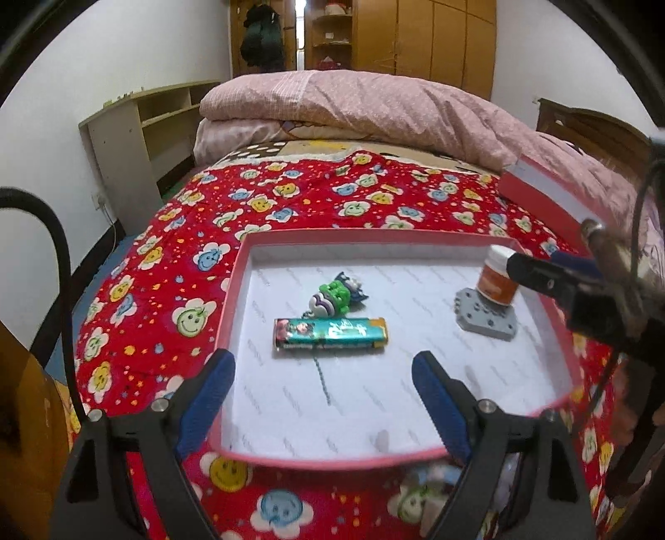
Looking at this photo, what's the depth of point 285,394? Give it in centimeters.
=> It's roughly 15.5 cm from the lens.
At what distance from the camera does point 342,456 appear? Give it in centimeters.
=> It's roughly 13.1 cm from the lens.
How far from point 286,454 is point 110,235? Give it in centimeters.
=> Looks like 148.6 cm.
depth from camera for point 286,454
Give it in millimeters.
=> It's about 131 mm away.
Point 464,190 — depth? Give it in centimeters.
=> It's roughly 37.1 cm from the lens.
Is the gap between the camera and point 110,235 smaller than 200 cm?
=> yes
